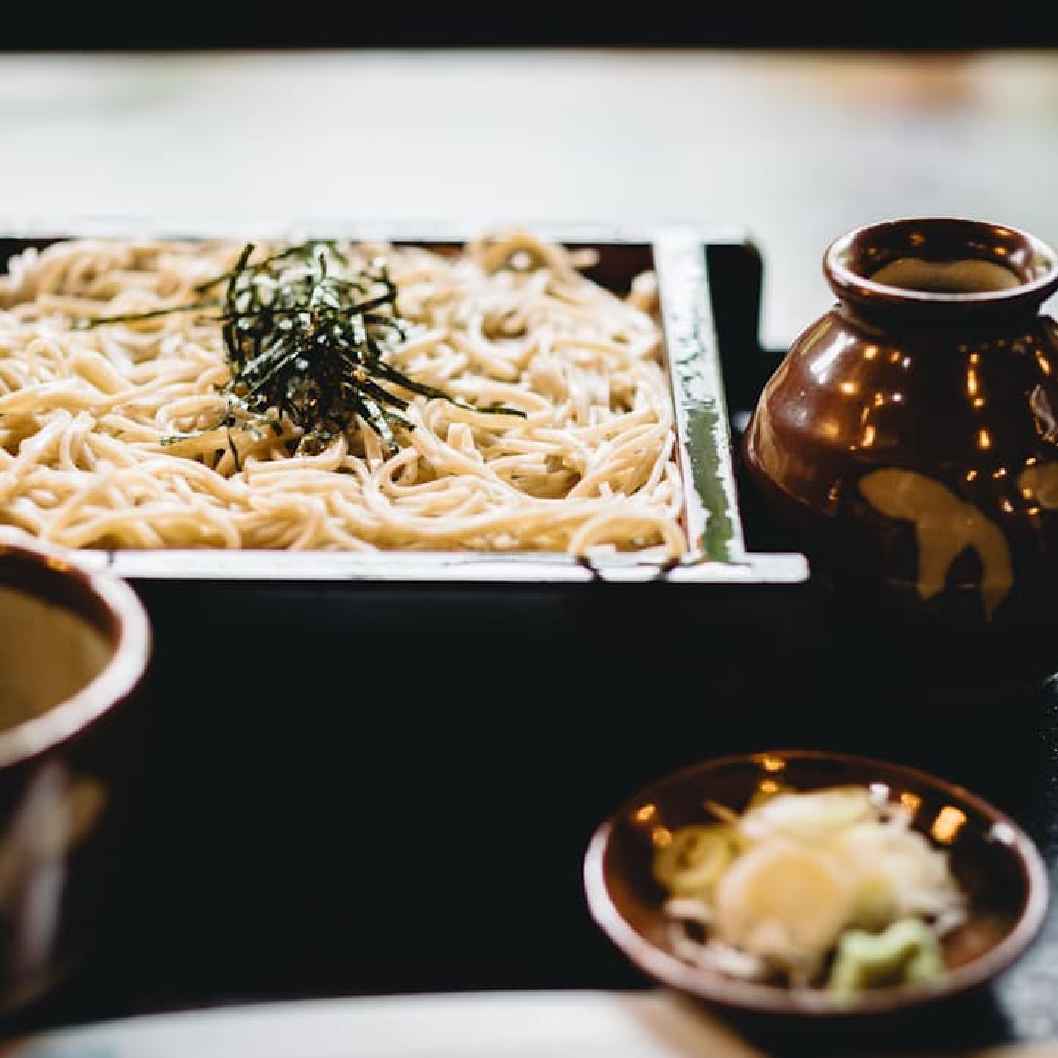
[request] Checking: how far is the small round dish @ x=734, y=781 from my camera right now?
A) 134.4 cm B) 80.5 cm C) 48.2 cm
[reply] C)
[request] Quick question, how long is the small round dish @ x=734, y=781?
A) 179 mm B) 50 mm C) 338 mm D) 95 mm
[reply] D)
